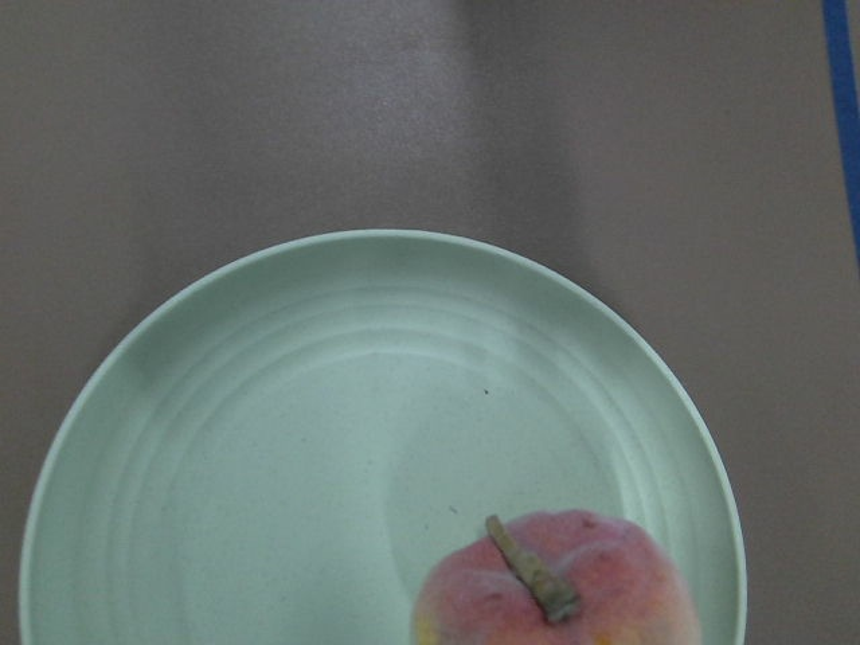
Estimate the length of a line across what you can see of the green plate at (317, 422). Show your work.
Actual span ~ 20.5 cm
Edges: (57, 438), (710, 438)
Apparent span = 710 - 57 = 653 px
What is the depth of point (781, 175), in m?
0.236
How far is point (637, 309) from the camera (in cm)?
23.0
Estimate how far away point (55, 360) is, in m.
0.220
